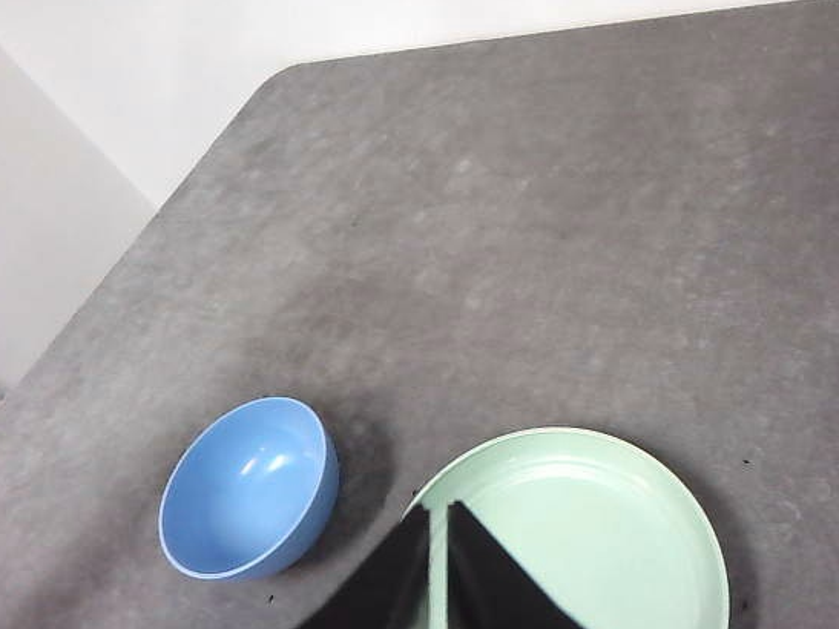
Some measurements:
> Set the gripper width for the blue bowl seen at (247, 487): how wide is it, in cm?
I'd estimate 13.2 cm.
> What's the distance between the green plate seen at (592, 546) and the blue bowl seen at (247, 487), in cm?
Close to 26.7 cm.
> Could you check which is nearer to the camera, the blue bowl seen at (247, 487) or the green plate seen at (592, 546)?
That would be the green plate.
